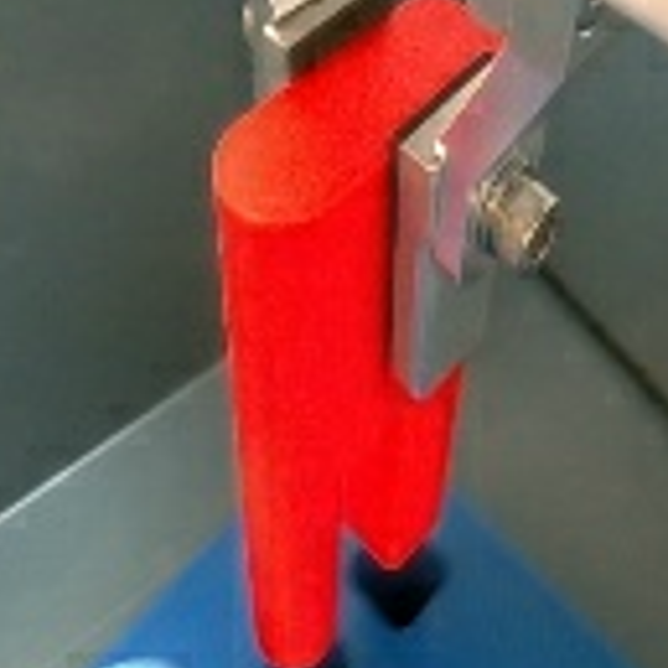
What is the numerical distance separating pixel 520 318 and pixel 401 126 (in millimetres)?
220

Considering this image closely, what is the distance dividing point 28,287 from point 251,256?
187 millimetres

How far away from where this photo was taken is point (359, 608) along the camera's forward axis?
8.45 inches

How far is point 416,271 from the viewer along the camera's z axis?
129 millimetres

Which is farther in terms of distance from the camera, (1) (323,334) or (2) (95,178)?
(2) (95,178)

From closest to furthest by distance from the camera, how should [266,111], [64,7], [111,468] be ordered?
[266,111]
[64,7]
[111,468]

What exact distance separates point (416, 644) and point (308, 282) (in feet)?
0.369

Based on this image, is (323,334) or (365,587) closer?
(323,334)

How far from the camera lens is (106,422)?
12.26 inches

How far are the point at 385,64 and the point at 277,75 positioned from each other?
0.018 metres

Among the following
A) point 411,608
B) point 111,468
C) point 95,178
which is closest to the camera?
point 411,608

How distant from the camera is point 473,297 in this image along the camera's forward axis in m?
0.143

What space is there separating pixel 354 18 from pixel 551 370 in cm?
20.6

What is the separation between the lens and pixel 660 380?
303 millimetres

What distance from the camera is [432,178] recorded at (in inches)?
4.60

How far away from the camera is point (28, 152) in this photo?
0.886 feet

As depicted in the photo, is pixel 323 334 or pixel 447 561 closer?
pixel 323 334

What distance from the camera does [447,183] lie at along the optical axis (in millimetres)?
117

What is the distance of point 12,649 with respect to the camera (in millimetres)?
269

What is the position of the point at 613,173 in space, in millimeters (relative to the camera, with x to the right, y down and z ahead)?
(110, -47, 322)

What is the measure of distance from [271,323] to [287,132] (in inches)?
0.86

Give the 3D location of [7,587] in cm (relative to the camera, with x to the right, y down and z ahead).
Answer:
(-11.6, 6.8, 28.2)

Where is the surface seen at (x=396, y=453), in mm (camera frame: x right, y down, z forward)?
(13, 19, 167)
